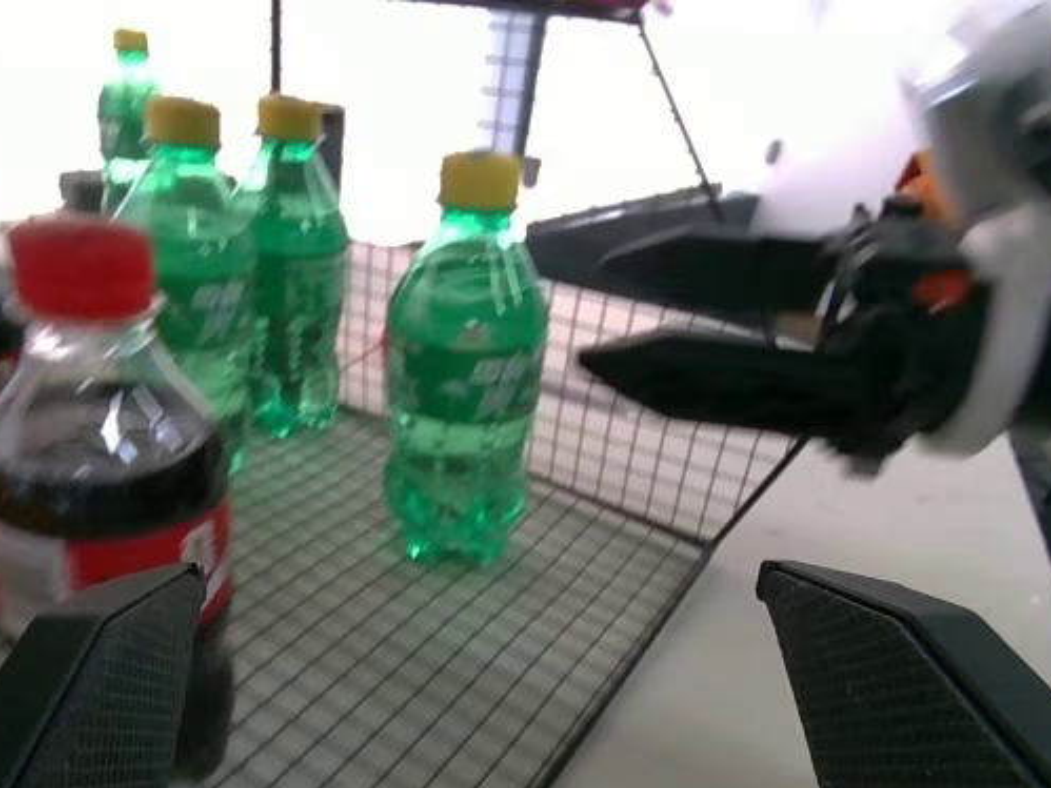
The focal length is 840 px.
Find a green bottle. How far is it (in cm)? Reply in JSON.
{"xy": [180, 201], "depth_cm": 32.4}
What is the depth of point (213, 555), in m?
0.21
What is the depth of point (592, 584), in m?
0.35
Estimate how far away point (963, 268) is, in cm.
21.2
